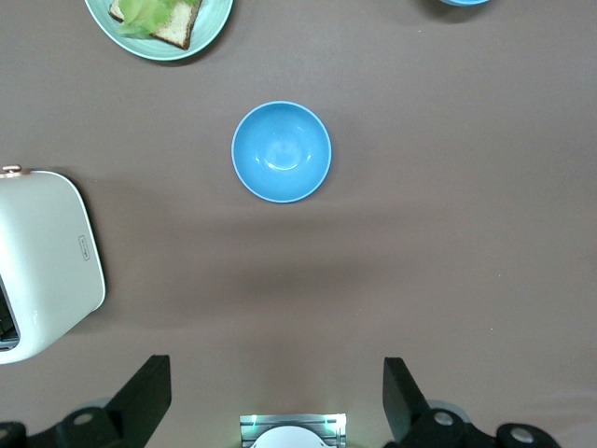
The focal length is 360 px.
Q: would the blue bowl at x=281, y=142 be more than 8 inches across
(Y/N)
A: N
